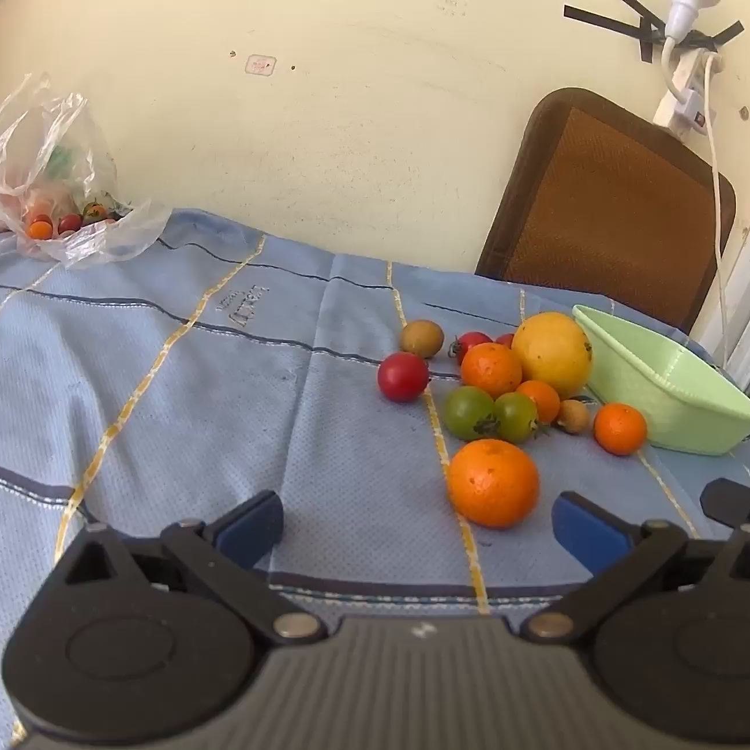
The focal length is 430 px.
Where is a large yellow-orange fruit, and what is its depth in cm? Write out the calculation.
Location: (551, 347)
Edges: (516, 331), (590, 370)
Apparent size = √((590 − 516)² + (370 − 331)²) = 84 px
Physical size ≈ 5.8 cm
Distance = focal length × physical size / apparent size = 430 × 5.8 / 84 = 29.7 cm
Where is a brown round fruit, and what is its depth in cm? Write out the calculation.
Location: (423, 337)
Edges: (402, 330), (442, 345)
Apparent size = √((442 − 402)² + (345 − 330)²) = 43 px
Physical size ≈ 2.9 cm
Distance = focal length × physical size / apparent size = 430 × 2.9 / 43 = 29.0 cm
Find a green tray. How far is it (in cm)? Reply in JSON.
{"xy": [693, 409], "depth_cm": 26.1}
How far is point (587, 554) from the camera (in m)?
0.116
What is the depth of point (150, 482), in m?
0.141
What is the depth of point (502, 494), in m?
0.168
